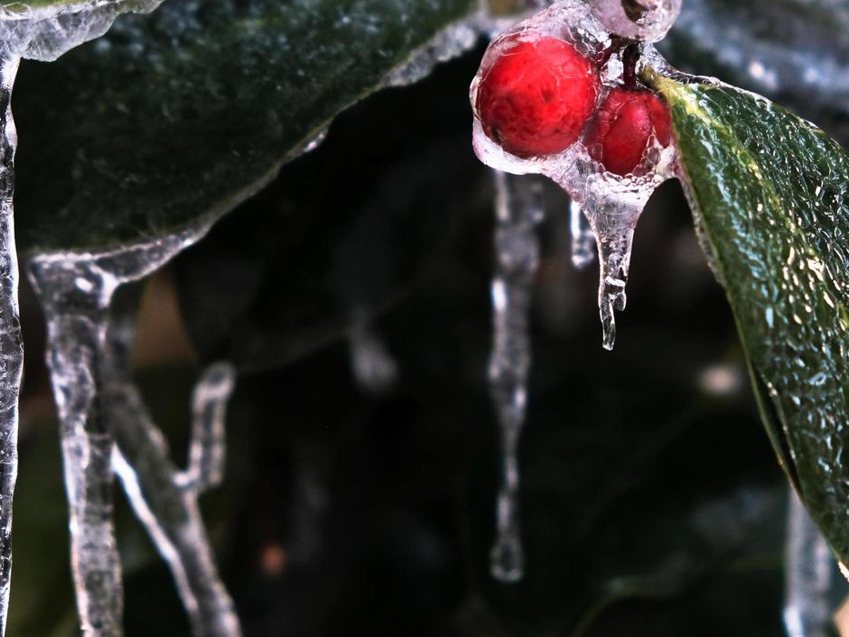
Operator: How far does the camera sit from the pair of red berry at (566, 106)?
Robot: 15.2 centimetres
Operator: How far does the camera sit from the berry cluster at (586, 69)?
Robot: 15.4 centimetres
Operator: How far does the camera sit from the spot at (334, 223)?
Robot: 20.7 centimetres
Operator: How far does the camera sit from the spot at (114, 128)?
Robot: 17.6 centimetres
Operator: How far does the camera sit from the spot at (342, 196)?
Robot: 20.8 centimetres
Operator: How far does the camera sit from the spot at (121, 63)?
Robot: 17.8 centimetres
